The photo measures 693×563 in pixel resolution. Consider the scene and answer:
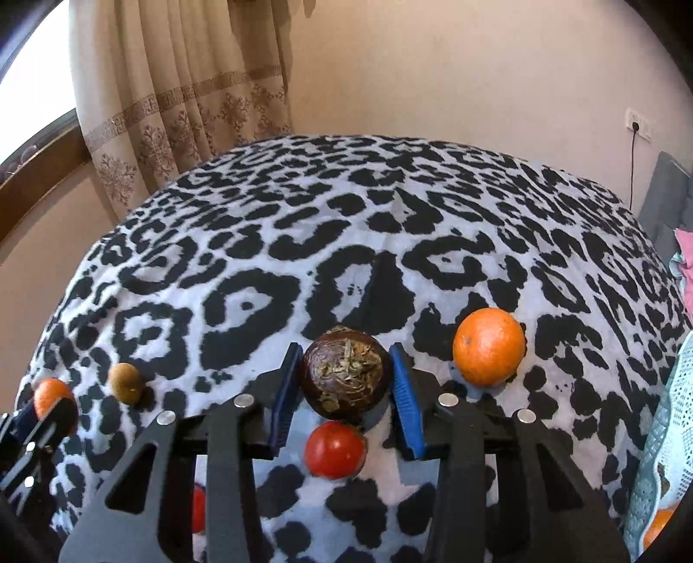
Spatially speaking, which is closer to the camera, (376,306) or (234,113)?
(376,306)

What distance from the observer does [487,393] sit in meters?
0.120

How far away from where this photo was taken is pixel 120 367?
0.121m

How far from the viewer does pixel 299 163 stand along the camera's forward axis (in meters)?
0.312

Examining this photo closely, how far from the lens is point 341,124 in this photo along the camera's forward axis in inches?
38.64

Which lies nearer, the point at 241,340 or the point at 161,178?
the point at 241,340

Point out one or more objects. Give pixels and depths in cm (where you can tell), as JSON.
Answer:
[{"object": "dark brown round fruit", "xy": [344, 379], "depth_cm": 9.7}, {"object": "pale knitted cloth", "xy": [667, 442]}, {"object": "red tomato", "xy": [336, 449], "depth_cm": 9.4}]

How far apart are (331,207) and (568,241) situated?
0.233m

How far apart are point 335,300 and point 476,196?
0.605ft

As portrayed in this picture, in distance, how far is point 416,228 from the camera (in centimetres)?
20.3

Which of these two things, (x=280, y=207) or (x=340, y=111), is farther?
(x=340, y=111)

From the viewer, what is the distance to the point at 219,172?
0.328 meters

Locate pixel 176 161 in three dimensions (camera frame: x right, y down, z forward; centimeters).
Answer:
(-42.4, -31.3, 52.9)

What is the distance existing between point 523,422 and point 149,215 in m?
0.385

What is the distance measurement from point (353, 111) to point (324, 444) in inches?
44.49

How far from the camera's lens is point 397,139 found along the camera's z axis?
0.337 m

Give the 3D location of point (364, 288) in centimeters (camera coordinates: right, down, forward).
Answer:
(1.3, 0.3, 17.0)

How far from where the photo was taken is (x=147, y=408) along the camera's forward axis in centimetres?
12.5
